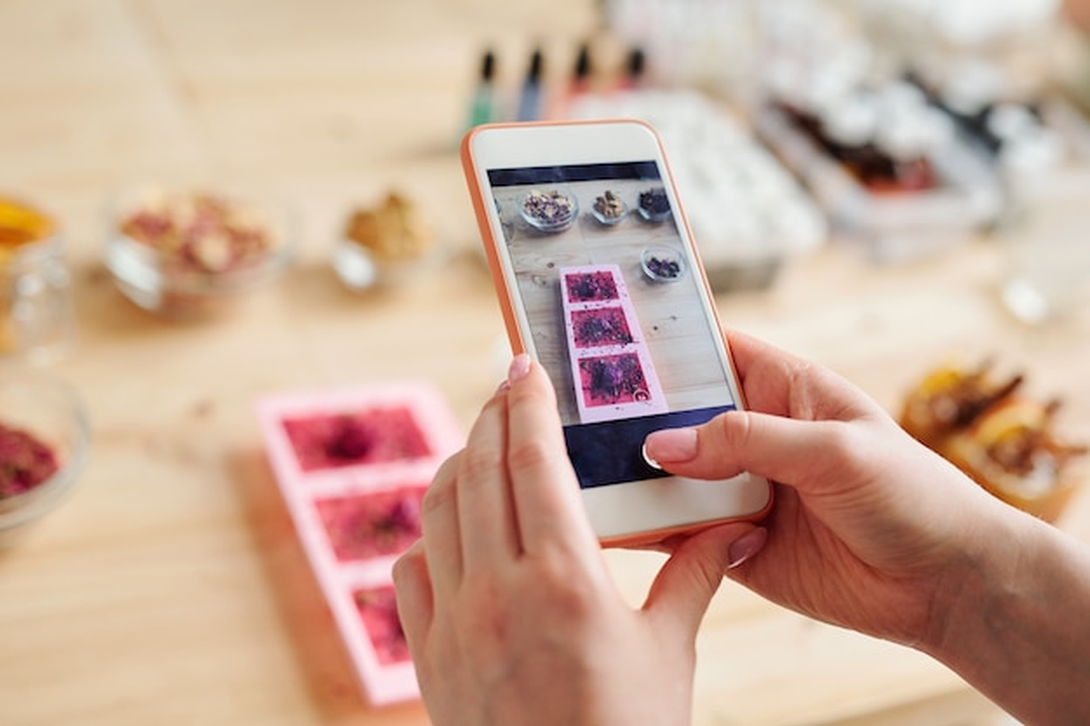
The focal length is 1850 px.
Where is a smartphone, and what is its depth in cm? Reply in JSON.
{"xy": [608, 312], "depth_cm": 69.1}
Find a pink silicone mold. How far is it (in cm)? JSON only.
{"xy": [359, 505], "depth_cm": 83.5}
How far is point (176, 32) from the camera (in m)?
1.14
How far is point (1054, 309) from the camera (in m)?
1.08
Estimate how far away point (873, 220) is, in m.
1.07
